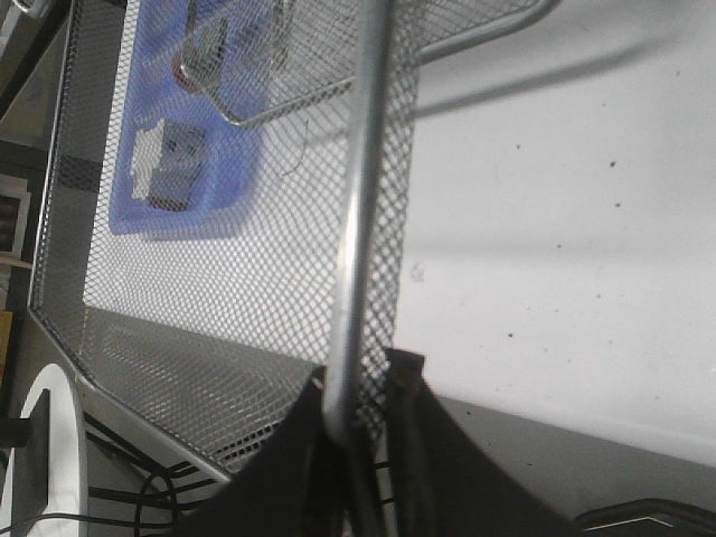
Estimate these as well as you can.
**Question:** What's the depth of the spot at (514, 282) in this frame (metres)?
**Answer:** Approximately 0.195 m.

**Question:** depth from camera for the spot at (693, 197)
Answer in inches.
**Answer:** Approximately 6.0 in.

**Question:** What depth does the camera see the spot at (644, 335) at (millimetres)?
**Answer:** 161 mm, roughly.

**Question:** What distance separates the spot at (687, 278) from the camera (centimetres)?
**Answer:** It's about 15.3 cm away.

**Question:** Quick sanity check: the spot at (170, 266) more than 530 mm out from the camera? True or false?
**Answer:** false

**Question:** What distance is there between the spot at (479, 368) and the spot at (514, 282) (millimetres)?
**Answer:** That's roughly 35 mm.

